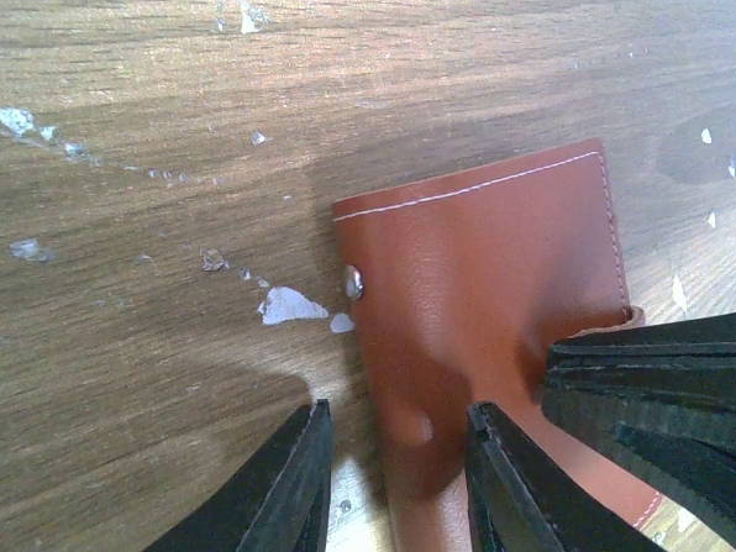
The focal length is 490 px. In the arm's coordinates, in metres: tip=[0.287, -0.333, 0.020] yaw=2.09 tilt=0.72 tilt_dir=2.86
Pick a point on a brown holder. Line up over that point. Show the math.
Brown holder: pixel (489, 262)
Where the gripper would land: (397, 434)
Error right in the image ≈ 0.017 m
Error up in the image ≈ 0.034 m
Image right, in the arm's axes = (cos(yaw), sin(yaw)) = (cos(2.09), sin(2.09)) = (-0.496, 0.868)
Image up, in the arm's axes = (-sin(yaw), cos(yaw)) = (-0.868, -0.496)
Move = error right × image right + error up × image up = 0.017 × (-0.496, 0.868) + 0.034 × (-0.868, -0.496) = (-0.038, -0.002) m
Goal = tip + move = (0.287, -0.333) + (-0.038, -0.002) = (0.249, -0.335) m
Length of the move = √((-0.038)² + (-0.002)²) = 0.038 m
Lined up before moving (within 0.02 m)? 0.038 ≥ 0.02, so no
